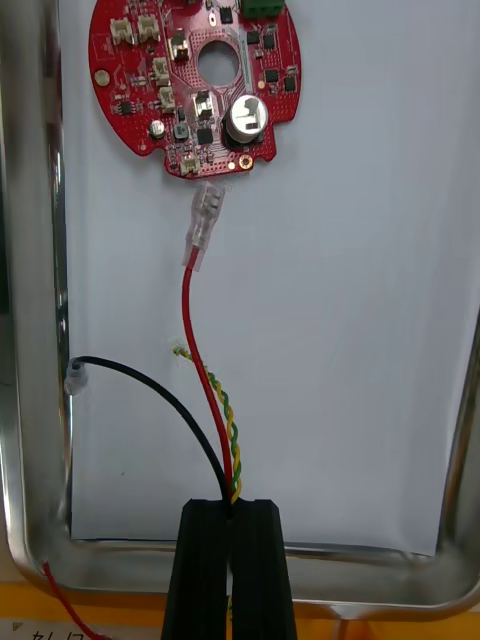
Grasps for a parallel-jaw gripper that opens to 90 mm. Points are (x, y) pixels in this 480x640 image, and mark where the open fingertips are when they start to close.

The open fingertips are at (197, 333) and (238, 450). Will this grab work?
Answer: Yes

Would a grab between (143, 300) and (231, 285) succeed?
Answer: Yes

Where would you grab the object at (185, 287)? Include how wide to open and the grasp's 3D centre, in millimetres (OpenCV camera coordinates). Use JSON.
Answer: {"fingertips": [[197, 338], [235, 447]], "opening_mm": 60, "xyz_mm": [-7, 37, 194]}

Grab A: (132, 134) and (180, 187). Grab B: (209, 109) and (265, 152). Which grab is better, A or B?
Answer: B

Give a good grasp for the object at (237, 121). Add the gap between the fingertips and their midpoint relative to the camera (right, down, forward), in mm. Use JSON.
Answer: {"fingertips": [[210, 91], [276, 151]], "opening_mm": 38, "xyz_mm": [6, -86, 171]}

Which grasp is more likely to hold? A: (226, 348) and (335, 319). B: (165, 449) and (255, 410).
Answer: B

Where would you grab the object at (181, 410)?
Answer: [[167, 429], [247, 425]]

